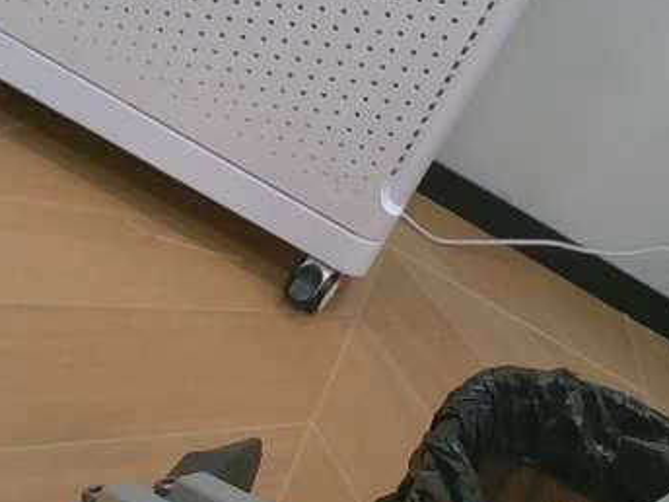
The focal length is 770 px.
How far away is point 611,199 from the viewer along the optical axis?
1.143 metres

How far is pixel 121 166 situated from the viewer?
83.8 cm

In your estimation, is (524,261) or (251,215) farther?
(524,261)

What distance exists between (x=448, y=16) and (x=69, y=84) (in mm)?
355

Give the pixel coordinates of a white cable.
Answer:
(518,242)

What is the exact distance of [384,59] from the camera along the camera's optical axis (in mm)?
660

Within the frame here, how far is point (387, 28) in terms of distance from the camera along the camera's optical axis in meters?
0.650

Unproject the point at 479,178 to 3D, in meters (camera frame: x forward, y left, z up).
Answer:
(1.181, -0.225, 0.113)

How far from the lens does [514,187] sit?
1.174 m

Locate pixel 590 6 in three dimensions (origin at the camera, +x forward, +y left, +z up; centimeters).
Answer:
(105.1, -35.7, 34.1)

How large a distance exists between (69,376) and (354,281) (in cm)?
38.4

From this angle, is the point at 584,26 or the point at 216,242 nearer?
the point at 216,242

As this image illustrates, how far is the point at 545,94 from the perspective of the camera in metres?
1.109

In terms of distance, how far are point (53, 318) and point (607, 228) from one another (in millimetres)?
852

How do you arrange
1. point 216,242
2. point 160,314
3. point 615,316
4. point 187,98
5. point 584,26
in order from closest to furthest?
point 160,314 → point 187,98 → point 216,242 → point 584,26 → point 615,316

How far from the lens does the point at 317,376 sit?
696 millimetres

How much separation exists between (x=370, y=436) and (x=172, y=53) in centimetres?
38.1

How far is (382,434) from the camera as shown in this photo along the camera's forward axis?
66.8cm
